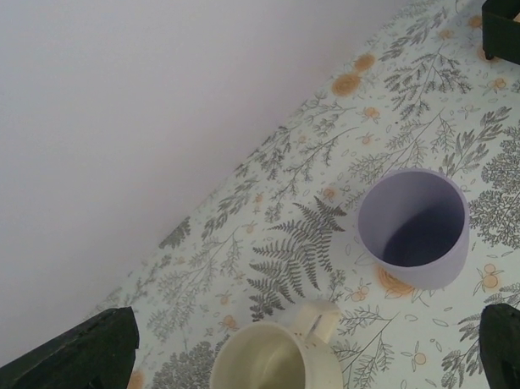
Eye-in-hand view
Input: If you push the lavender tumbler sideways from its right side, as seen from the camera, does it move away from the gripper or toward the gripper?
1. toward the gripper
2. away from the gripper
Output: 1. toward the gripper
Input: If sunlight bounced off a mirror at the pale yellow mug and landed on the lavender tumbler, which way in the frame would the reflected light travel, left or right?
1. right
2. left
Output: 1. right
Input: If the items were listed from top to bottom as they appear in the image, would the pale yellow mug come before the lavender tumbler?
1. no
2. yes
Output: 1. no
